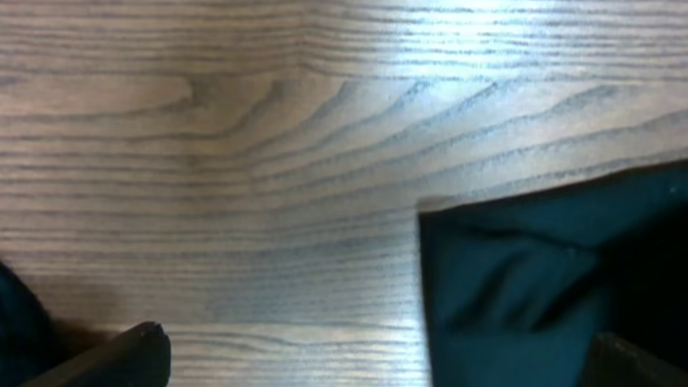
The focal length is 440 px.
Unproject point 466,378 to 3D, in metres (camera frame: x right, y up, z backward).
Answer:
(0.067, -0.101, -0.233)

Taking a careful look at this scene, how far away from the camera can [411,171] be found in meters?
0.201

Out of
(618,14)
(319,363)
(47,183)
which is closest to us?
(618,14)

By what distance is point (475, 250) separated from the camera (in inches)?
8.28

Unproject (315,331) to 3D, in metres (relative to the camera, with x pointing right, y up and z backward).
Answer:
(-0.014, -0.071, -0.229)

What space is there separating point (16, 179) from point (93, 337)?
87 millimetres

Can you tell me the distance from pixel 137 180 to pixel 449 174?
0.471 ft

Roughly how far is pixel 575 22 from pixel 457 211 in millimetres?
97

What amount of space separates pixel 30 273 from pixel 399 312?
0.601 feet

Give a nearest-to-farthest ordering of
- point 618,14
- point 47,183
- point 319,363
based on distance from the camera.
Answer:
point 618,14 < point 47,183 < point 319,363

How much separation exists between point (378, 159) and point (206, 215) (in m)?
0.085

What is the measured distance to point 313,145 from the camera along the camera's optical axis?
0.653 ft

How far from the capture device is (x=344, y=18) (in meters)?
0.182

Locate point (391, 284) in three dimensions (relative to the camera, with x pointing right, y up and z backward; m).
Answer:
(0.024, -0.045, -0.219)

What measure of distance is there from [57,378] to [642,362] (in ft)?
0.317

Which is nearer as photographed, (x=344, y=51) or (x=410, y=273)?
(x=344, y=51)

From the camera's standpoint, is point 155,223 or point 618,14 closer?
point 618,14

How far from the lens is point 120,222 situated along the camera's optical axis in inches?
8.44

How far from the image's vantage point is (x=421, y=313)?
0.731 feet

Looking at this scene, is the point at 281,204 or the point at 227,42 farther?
the point at 281,204

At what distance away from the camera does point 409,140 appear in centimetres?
19.6

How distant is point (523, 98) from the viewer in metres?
0.188

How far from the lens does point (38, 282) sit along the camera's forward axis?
226mm
